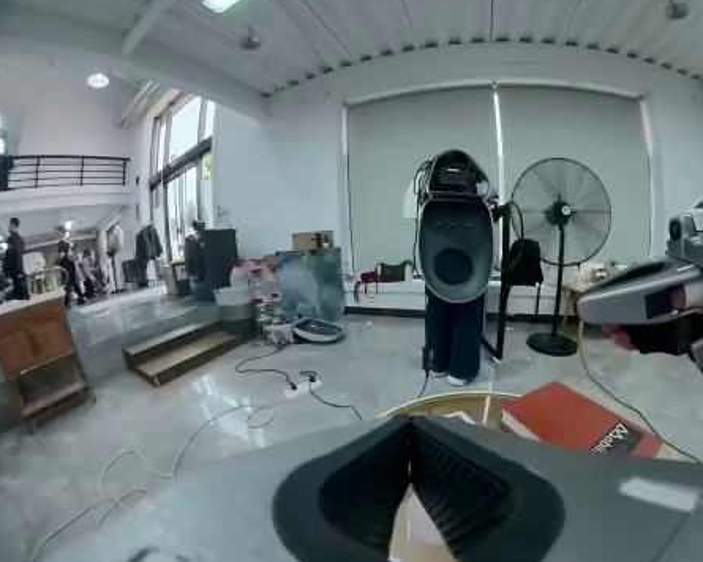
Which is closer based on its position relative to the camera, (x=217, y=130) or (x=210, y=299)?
(x=210, y=299)

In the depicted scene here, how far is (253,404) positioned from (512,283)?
91.25 inches

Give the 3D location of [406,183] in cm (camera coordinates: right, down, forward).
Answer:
(56.4, -106.0, 245.6)

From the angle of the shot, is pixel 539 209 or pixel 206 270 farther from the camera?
pixel 206 270

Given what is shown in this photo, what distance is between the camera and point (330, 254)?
255.1 centimetres

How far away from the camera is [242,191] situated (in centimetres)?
328.6

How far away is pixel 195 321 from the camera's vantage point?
2323 millimetres

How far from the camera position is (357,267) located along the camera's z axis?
9.493 feet

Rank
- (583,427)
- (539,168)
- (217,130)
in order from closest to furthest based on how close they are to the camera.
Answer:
(583,427), (539,168), (217,130)

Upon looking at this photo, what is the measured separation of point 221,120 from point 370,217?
2920 millimetres

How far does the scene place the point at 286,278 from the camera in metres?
2.509

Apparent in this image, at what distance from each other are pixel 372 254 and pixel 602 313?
266.8 centimetres

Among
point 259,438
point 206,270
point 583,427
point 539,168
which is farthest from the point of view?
point 206,270

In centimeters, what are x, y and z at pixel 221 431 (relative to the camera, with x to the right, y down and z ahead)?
(-68.2, 72.8, 103.7)

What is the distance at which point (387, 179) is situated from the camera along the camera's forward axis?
100.37 inches

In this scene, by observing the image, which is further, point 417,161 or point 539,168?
point 417,161

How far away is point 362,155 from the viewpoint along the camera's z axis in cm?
264.6

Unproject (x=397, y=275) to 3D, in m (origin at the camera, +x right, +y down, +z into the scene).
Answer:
(0.496, -0.065, 2.582)

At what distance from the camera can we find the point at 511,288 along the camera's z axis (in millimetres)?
1977

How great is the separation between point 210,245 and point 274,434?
98.75 inches

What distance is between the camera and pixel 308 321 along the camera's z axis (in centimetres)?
226.5

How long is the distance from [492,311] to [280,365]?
2.021 metres

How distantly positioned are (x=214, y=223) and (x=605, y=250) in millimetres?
5179
